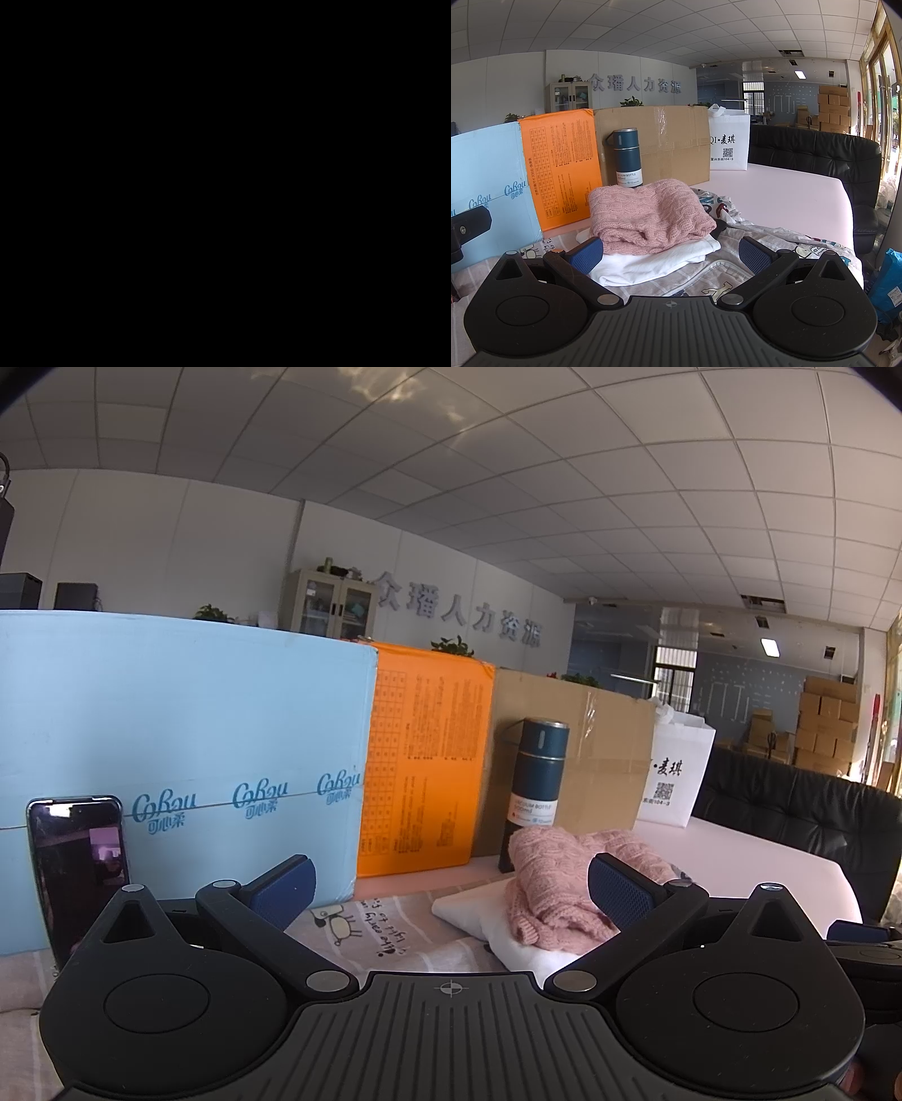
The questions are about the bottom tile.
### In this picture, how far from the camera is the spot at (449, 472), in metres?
About 2.735 metres.

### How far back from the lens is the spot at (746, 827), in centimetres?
About 154.0 centimetres.

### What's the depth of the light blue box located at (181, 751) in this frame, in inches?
About 10.5 inches.

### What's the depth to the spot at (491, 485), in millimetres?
About 2869 millimetres.

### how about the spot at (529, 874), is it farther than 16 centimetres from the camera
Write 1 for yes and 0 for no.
1

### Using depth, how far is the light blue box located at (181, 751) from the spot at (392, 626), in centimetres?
About 430.2 centimetres.

